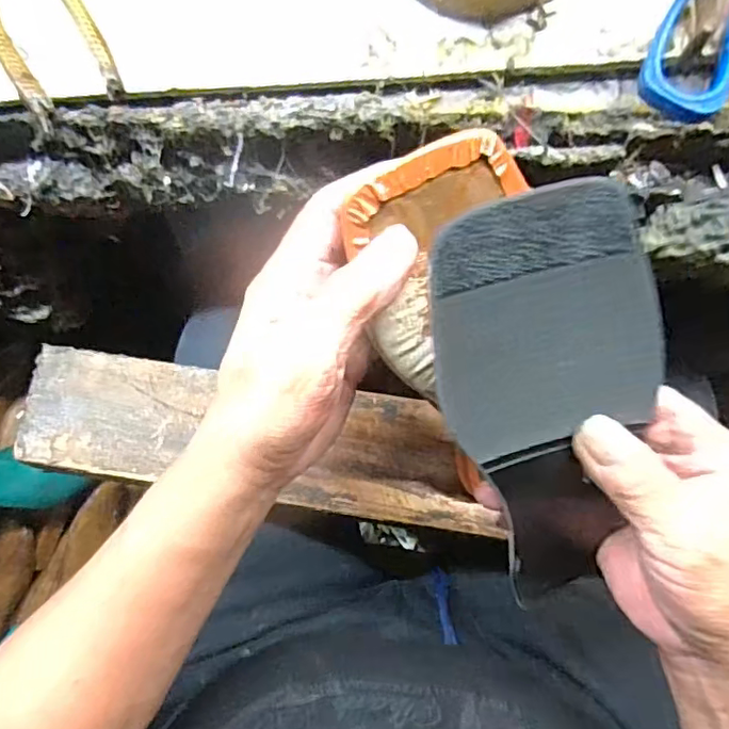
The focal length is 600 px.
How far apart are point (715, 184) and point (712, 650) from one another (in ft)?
0.742

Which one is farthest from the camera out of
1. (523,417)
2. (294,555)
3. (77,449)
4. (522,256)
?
(294,555)

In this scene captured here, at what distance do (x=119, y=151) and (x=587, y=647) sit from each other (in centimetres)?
43.3

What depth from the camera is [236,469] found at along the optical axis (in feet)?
0.853

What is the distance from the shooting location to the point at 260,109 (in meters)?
0.318

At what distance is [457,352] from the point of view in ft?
0.773

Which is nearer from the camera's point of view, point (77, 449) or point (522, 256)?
point (522, 256)

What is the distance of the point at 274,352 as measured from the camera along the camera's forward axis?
24.8 centimetres

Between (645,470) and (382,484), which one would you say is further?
(382,484)

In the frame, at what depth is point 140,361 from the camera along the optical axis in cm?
42.1

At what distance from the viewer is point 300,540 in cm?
48.1

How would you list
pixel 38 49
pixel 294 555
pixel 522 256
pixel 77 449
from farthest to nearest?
pixel 294 555 → pixel 77 449 → pixel 38 49 → pixel 522 256

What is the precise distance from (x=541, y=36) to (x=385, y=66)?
0.072 metres

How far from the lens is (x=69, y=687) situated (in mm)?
249

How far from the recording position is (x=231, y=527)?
0.905 feet

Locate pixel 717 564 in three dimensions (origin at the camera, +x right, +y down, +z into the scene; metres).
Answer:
(0.133, 0.080, 0.249)

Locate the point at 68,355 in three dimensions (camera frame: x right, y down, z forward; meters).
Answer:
(-0.219, -0.005, 0.415)

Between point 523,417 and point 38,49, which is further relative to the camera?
point 38,49

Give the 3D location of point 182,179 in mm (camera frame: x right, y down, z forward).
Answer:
(-109, -104, 350)

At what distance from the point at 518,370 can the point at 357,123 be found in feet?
0.515

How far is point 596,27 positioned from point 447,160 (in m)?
0.122

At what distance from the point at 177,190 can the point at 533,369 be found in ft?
0.762

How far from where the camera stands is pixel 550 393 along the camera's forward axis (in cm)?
25.6
